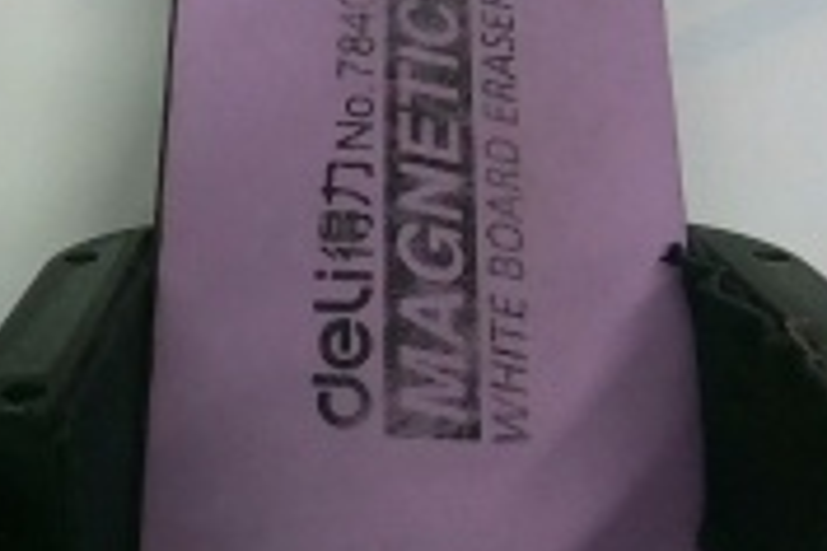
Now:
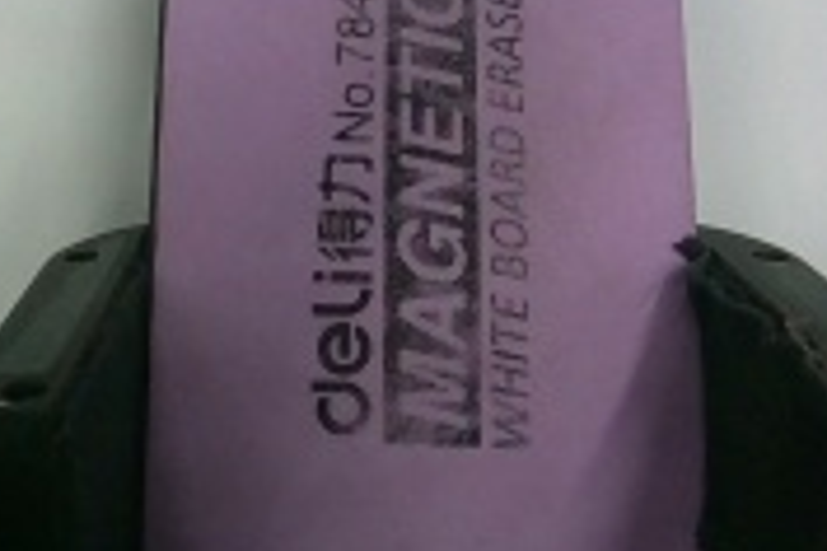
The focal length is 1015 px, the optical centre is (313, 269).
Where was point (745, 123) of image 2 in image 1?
out of view
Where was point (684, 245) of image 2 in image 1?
on the gripper
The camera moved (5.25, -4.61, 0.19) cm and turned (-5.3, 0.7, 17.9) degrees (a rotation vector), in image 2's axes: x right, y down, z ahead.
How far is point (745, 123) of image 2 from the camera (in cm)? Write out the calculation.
Same point in image 1: out of view, so can't triangulate
Estimated depth ≈ 12.2 cm
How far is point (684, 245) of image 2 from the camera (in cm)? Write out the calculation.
Same point in image 1: it moves with the camera, so can't triangulate
Estimated depth ≈ 8.3 cm
